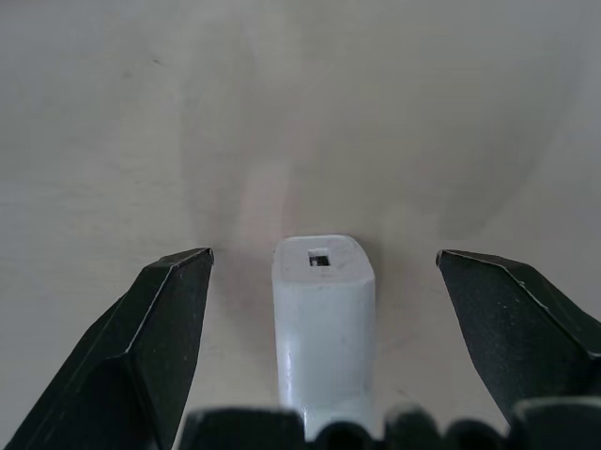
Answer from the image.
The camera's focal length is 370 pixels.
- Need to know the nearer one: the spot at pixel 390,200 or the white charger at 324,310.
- The white charger at 324,310
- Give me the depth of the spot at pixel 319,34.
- 9.6 cm
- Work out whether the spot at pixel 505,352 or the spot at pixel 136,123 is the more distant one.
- The spot at pixel 136,123
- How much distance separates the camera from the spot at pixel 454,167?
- 10.7 cm
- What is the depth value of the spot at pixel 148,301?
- 6.7 cm
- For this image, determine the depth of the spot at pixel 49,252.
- 10.9 cm
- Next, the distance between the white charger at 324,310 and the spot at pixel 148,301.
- 4.0 cm
